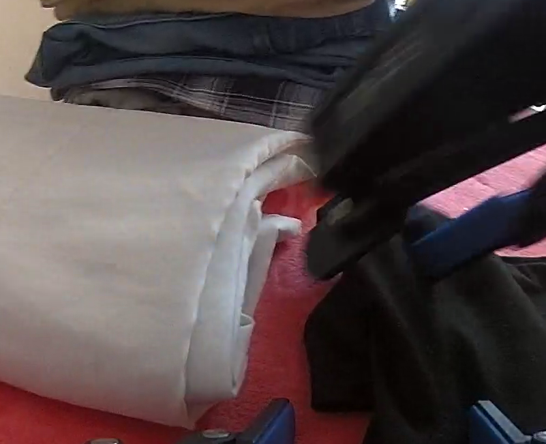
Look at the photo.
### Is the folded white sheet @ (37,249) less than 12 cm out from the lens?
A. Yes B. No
B

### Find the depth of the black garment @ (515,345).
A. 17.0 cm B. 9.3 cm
A

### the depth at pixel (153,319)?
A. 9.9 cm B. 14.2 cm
B

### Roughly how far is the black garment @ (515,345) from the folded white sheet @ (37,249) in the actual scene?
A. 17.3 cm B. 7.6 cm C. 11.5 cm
A

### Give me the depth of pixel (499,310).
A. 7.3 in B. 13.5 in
A

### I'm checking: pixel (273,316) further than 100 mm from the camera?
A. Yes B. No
A

